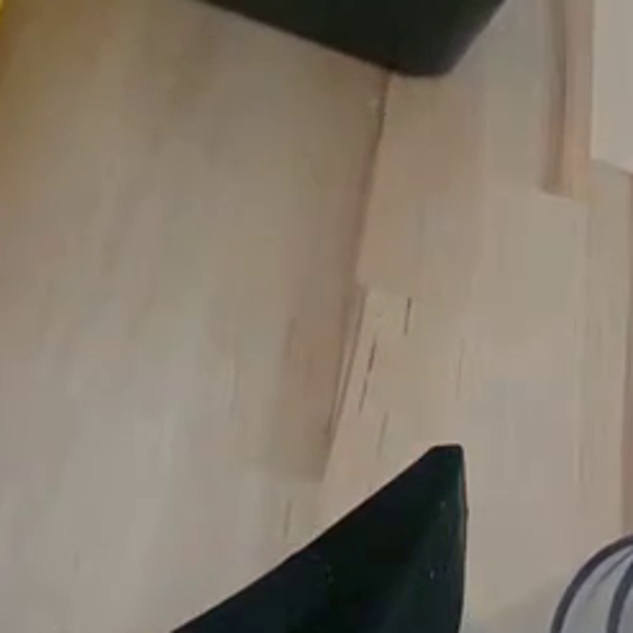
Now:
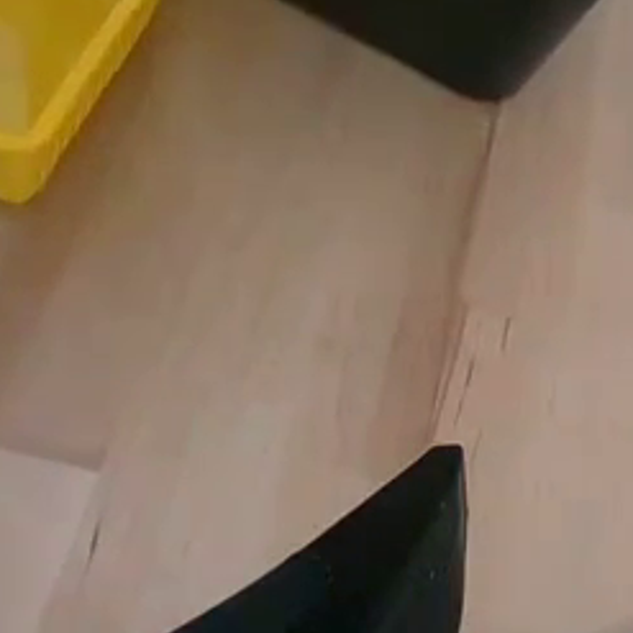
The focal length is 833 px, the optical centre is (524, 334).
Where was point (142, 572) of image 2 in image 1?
[29, 591]
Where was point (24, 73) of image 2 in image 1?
out of view
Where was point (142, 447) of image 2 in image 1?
[21, 460]
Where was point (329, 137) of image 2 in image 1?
[207, 122]
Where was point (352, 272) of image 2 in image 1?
[240, 262]
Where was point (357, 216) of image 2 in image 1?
[243, 203]
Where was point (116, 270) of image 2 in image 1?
out of view
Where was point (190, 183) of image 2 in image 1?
[58, 179]
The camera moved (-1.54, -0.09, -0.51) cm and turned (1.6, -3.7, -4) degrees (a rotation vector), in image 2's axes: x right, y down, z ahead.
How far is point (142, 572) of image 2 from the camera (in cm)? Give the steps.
Same point in image 1: (29, 591)
Lens distortion: small
Without the rotation = (29, 591) rotated by (-1.6, 3.7, 4) degrees = (79, 574)
Shift in x = 79 − 142 = -63 px
Pixels from centre = 79 − 524 = -445 px
Depth = (focal length × move right − pixels from centre × move ahead) / shift = (833 × (-1.54) − (-445) × (-0.51)) / (-63) = (-1282.82 − 226.95) / (-63) = -1509.77 / (-63) = 24.0 cm
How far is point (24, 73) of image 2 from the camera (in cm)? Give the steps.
Same point in image 1: out of view, so can't triangulate
Depth ≈ 27.1 cm
